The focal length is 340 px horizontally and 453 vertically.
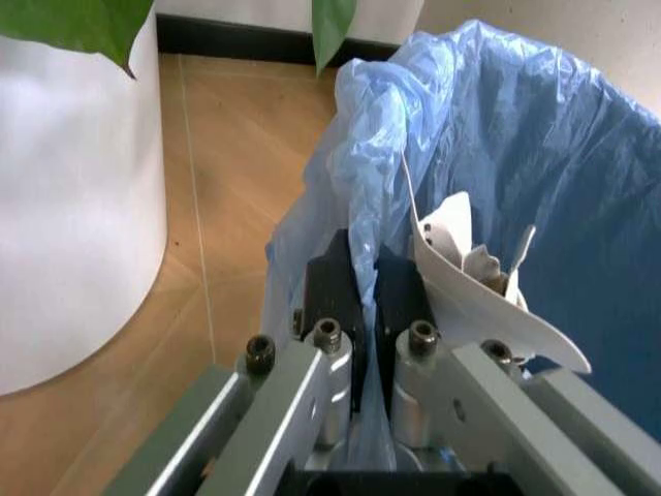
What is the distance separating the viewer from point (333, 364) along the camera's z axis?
0.287 ft

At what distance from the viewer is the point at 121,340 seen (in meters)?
0.43

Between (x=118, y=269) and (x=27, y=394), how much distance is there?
149 mm

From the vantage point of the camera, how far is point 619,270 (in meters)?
0.20

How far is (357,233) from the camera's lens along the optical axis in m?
0.11

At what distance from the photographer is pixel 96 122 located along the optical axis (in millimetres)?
269

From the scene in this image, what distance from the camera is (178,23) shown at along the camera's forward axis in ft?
2.28

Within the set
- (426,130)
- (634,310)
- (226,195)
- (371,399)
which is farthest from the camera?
(226,195)

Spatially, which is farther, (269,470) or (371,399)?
(371,399)

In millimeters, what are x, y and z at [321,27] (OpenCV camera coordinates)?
(-4, -122, 243)

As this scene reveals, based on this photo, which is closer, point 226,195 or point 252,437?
point 252,437

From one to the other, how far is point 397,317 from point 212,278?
1.507 ft

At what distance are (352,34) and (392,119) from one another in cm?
82.6

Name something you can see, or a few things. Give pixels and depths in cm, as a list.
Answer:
- crinkly light-blue bag (536, 156): 18.6 cm

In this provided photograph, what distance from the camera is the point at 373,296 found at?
0.11 metres

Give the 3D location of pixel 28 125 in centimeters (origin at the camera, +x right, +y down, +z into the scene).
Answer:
(-20.0, -6.3, 22.3)

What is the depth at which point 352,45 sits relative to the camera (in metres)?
0.86

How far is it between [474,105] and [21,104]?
274 millimetres
